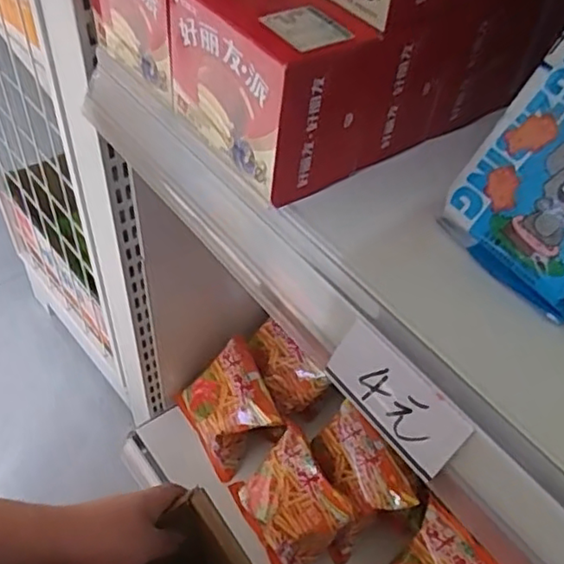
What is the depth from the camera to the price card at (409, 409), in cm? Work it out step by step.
Opposite edges: (340, 342), (454, 457)
True size across the line of sight: about 7.8 cm
Size in pixels = sqrt((454 - 340)^2 + (457 - 342)^2) = 162 px
Focal length: about 620 px
Distance from the camera = focal length * true size / size in pixels = 620 * 7.8 / 162 = 29.9 cm
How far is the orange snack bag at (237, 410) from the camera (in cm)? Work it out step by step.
Opposite edges: (240, 336), (224, 483)
True size across the line of sight: about 18.6 cm
Size in pixels = sqrt((240 - 224)^2 + (483 - 336)^2) = 148 px
Distance from the camera = focal length * true size / size in pixels = 620 * 18.6 / 148 = 77.9 cm
